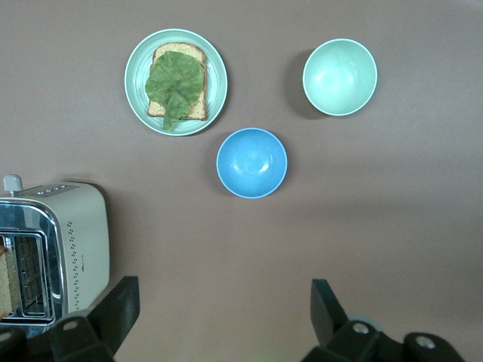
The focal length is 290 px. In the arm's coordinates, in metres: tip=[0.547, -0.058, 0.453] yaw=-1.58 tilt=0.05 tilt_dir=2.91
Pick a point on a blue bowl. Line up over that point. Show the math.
Blue bowl: at (252, 162)
Where the gripper would land: (241, 186)
Offset right in the image: about 0.023 m
Offset up in the image: about 0.047 m
Image right, in the arm's axes = (cos(yaw), sin(yaw)) = (cos(-1.58), sin(-1.58)) = (-0.009, -1.000)
Image up, in the arm's axes = (-sin(yaw), cos(yaw)) = (1.000, -0.009)
Move = offset right * image right + offset up * image up = 0.023 * (-0.009, -1.000) + 0.047 * (1.000, -0.009) = (0.047, -0.023) m
Target = tip + move = (0.547, -0.058) + (0.047, -0.023) = (0.594, -0.081) m
Distance to move = sqrt(0.047^2 + (-0.023)^2) = 0.052 m
Already lined up (within 0.02 m)? 0.052 >= 0.02, so no
